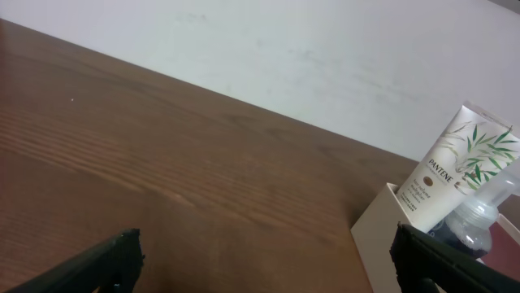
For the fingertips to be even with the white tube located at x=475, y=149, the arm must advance 15 centimetres.
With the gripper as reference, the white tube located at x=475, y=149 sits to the right.
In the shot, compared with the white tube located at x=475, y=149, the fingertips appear lower.
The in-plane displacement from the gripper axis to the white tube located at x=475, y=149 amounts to 20 centimetres right and 4 centimetres down.
